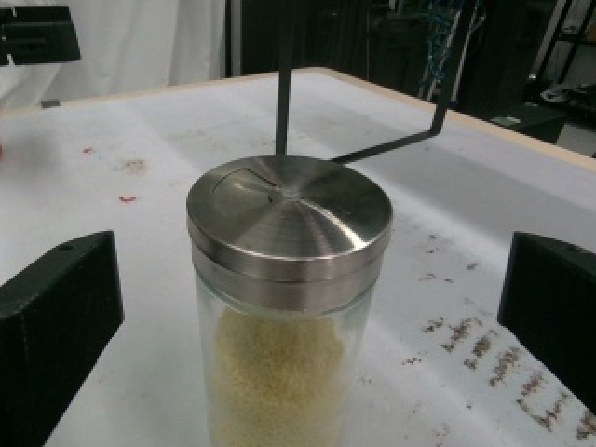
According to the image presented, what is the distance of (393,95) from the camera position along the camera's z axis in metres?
0.553

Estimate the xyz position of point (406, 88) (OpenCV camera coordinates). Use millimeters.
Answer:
(543, -678, 2065)

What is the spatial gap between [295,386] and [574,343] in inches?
2.36

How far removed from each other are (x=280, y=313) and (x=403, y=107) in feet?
1.467

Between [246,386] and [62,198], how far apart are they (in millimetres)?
234

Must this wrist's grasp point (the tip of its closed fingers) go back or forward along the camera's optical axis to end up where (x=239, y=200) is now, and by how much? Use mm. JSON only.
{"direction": "back", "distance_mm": 19}

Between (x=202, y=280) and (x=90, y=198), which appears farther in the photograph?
(x=90, y=198)

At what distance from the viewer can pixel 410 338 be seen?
19.4 cm

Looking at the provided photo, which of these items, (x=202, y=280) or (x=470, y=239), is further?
(x=470, y=239)

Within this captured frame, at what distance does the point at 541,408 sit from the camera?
169mm

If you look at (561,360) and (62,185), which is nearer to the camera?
(561,360)

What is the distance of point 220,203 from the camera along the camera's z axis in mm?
92

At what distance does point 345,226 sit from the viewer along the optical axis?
0.088m

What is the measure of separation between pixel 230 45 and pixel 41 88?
2.716 ft

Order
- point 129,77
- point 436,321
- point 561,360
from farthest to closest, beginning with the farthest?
point 129,77 → point 436,321 → point 561,360

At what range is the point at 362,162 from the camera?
0.349 meters

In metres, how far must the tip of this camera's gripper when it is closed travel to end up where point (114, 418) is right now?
0.105

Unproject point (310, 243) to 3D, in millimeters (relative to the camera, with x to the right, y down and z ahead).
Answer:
(2, 4, 82)

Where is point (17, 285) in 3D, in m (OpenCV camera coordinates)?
(-0.046, 0.010, 0.063)

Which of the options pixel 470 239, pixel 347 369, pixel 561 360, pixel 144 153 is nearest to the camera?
pixel 561 360

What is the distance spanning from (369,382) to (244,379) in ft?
0.284

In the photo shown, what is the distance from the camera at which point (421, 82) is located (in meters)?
2.173

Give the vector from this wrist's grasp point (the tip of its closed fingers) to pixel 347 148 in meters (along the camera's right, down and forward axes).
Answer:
(0.043, -0.075, 0.261)

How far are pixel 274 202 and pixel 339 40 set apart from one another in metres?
1.376

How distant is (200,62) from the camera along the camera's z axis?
5.444 ft

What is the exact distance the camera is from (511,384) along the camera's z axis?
6.97 inches

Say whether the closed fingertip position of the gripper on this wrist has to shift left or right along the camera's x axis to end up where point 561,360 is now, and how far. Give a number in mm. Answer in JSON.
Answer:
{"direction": "right", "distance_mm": 50}
